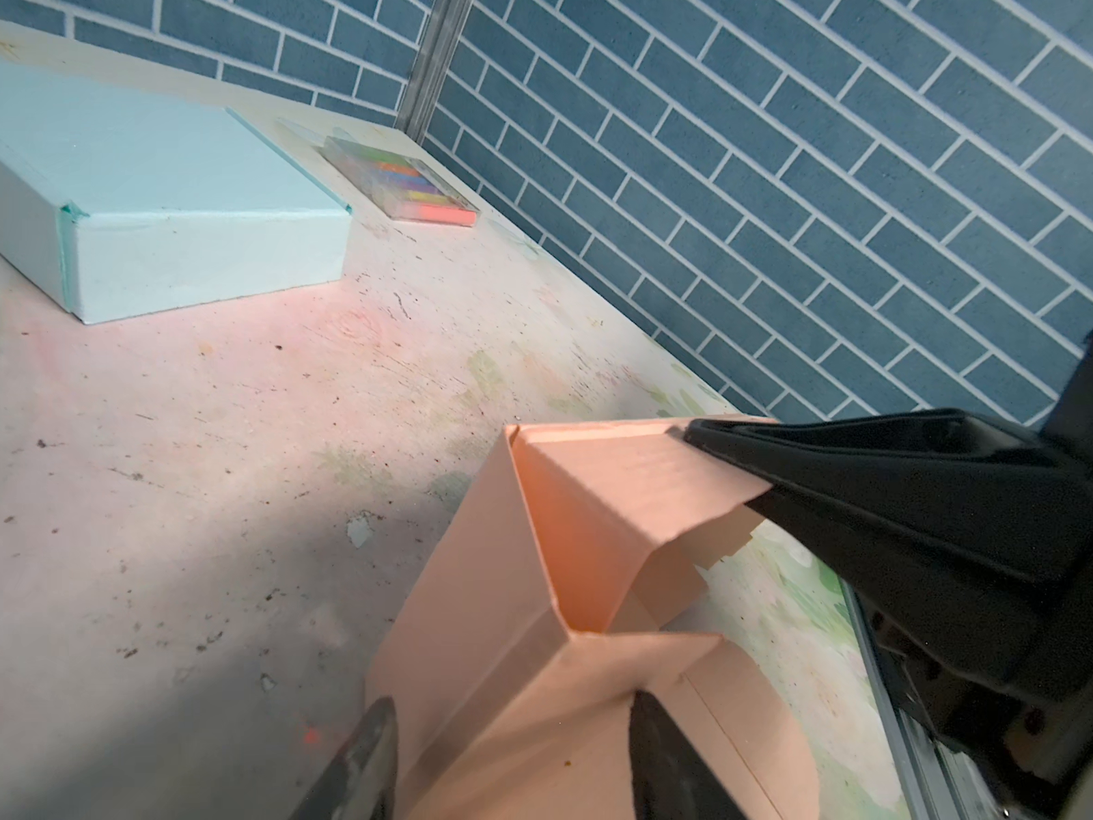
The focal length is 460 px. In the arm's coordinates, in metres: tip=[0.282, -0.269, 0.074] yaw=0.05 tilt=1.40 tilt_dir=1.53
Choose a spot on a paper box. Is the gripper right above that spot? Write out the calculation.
Paper box: at (134, 197)
Going straight down, the gripper lands at: (506, 714)
Error right in the image ≈ -0.158 m
Error up in the image ≈ 0.160 m
Image right, in the arm's axes = (cos(yaw), sin(yaw)) = (cos(0.05), sin(0.05)) = (0.999, 0.050)
Image up, in the arm's axes = (-sin(yaw), cos(yaw)) = (-0.050, 0.999)
Move = error right × image right + error up × image up = -0.158 × (0.999, 0.050) + 0.160 × (-0.050, 0.999) = (-0.166, 0.152) m
New position = tip + move = (0.282, -0.269) + (-0.166, 0.152) = (0.116, -0.117) m
Distance to move = √((-0.166)² + 0.152²) = 0.225 m
Lined up (within 0.02 m)? 0.225 ≥ 0.02, so no
